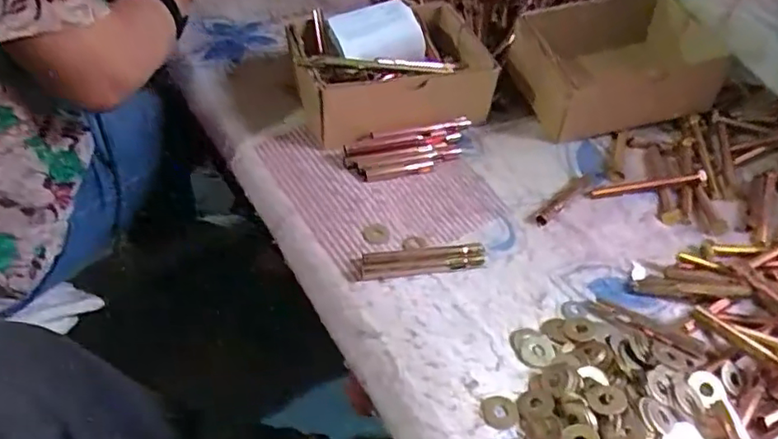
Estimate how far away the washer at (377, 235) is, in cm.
52.8
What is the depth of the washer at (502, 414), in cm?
41.7
